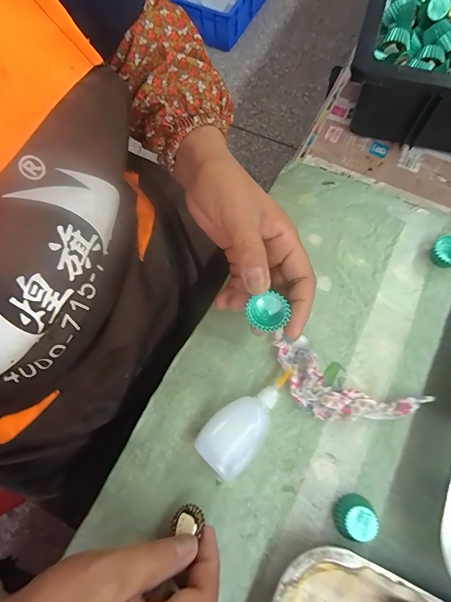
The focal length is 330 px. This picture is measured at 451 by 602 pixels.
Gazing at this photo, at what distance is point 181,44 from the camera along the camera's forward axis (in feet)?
0.977

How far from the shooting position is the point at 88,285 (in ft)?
0.962

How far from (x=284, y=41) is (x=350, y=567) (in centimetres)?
200.9

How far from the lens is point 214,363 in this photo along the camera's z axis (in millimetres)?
313

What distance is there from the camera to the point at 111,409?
348mm

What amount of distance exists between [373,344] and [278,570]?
203 millimetres

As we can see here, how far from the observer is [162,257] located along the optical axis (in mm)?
385

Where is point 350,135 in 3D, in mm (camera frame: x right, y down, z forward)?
(145, -193, 388)

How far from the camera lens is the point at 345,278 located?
33.3cm

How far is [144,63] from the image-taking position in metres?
0.299

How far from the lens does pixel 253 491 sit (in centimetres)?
27.6

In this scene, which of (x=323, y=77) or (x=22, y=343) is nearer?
(x=22, y=343)

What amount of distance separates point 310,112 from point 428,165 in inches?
48.21

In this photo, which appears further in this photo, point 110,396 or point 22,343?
point 110,396

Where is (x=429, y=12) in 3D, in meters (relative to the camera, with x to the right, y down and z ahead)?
(0.233, -0.329, 0.379)

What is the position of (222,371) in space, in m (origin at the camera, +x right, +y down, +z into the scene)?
(-0.003, 0.066, 0.310)

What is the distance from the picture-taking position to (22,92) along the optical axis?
197 millimetres

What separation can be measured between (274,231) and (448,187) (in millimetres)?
243

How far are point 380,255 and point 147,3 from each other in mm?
321

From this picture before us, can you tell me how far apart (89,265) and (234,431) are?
6.82 inches

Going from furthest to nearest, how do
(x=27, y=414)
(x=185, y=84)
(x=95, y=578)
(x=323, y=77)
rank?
(x=323, y=77) > (x=27, y=414) > (x=185, y=84) > (x=95, y=578)

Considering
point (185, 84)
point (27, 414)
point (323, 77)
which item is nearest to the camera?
point (185, 84)
